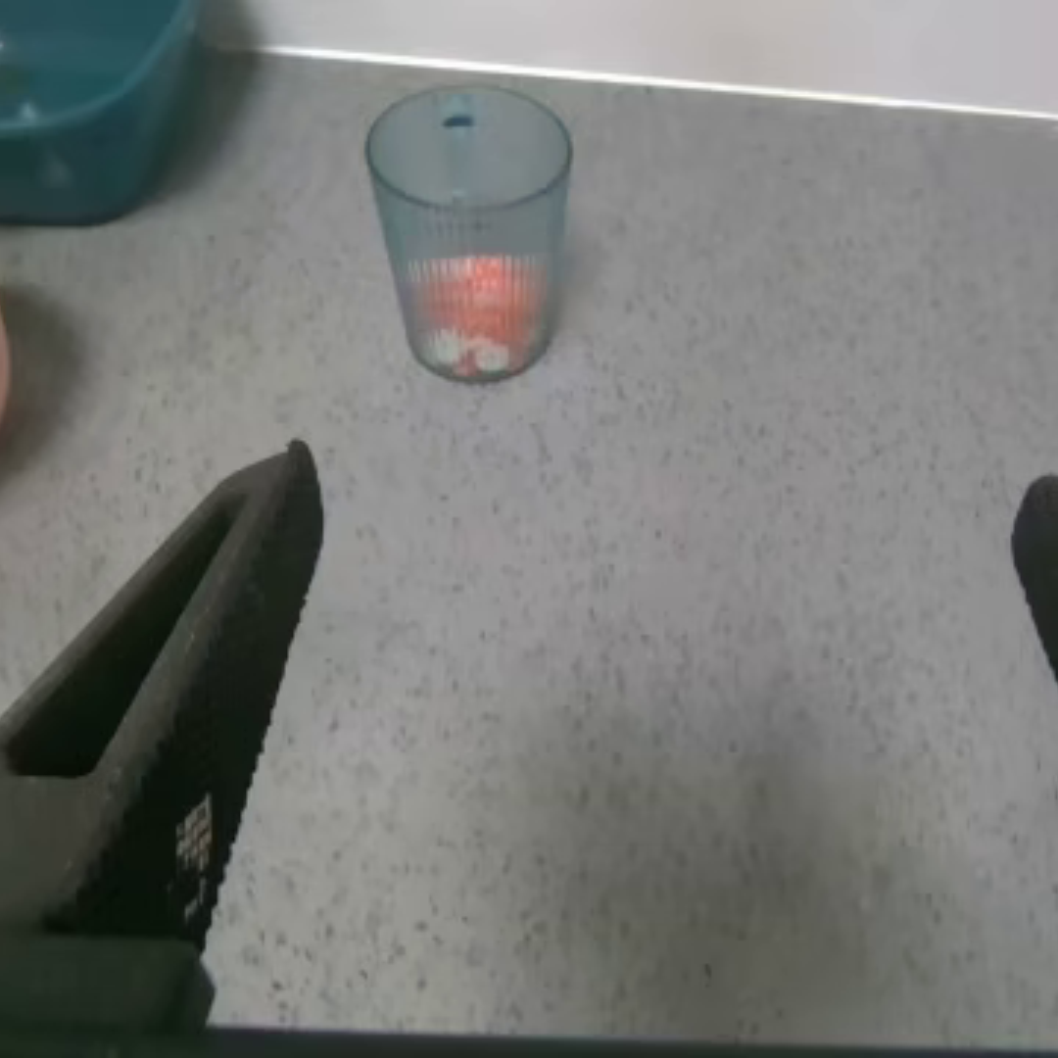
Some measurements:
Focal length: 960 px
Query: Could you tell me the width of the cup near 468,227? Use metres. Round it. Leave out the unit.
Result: 0.07
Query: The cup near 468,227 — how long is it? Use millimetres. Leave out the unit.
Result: 129
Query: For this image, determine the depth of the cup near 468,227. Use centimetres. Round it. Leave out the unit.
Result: 38
